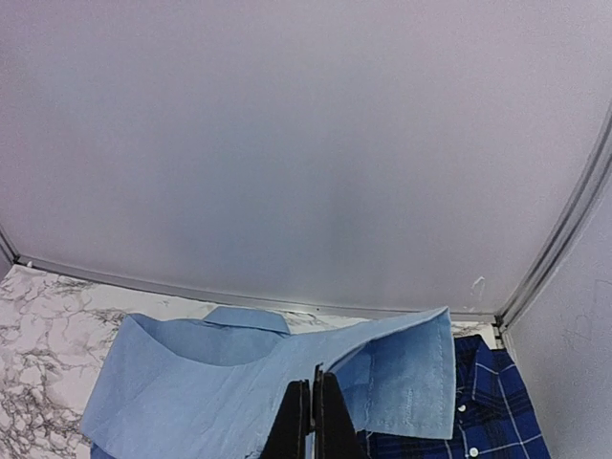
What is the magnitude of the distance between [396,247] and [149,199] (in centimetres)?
39.1

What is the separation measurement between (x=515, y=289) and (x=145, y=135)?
0.68 metres

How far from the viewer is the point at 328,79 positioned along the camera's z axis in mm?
344

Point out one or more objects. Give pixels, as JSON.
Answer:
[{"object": "cuff", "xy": [402, 368]}]

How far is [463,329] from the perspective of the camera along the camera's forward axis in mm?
539

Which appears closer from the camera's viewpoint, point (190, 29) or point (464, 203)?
point (190, 29)

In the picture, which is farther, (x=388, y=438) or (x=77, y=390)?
(x=77, y=390)

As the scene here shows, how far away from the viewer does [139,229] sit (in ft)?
1.74

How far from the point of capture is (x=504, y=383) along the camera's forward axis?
0.40m

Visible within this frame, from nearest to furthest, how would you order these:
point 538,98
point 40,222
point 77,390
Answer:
point 538,98 → point 77,390 → point 40,222

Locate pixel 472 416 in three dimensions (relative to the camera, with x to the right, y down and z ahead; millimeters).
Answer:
(237, 257, 353)

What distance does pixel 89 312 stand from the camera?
1.789ft

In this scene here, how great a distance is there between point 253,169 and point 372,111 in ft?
0.56

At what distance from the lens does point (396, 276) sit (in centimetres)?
52.7

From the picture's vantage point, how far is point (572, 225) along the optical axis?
1.293ft

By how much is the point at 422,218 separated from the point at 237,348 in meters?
0.35

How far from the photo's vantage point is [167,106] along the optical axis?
0.38m

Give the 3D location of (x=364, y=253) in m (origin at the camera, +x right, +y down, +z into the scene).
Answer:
(0.103, 0.042, 0.503)
